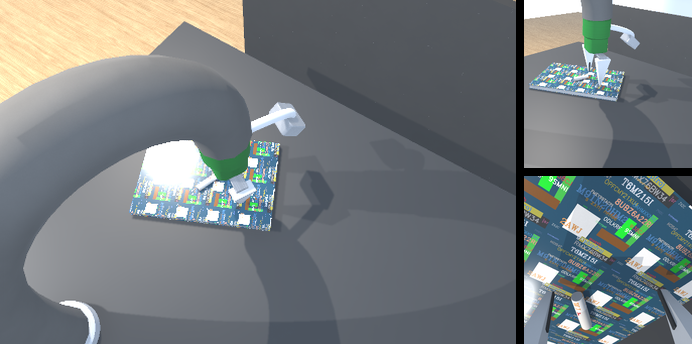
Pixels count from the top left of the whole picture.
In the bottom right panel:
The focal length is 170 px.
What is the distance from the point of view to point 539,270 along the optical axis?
0.126 m

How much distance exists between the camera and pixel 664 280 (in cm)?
14.2

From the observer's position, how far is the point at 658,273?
5.36 inches

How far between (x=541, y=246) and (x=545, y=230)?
0.51 inches

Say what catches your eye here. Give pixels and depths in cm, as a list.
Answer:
- book (590, 257): 12.2 cm
- battery (581, 310): 14.3 cm

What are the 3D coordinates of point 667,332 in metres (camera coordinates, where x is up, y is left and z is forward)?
(-0.087, -0.070, 0.217)

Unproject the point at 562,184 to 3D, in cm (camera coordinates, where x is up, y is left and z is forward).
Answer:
(4.0, 2.4, 9.0)

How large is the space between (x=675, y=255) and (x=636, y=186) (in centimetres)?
5.7

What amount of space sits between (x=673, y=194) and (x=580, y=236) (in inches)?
2.30

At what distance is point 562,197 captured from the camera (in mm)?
94

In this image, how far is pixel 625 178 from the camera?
91 mm

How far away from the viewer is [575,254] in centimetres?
12.0

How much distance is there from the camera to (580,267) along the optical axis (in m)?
0.127

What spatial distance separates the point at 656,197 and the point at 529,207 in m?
0.072

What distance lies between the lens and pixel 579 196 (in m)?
0.095
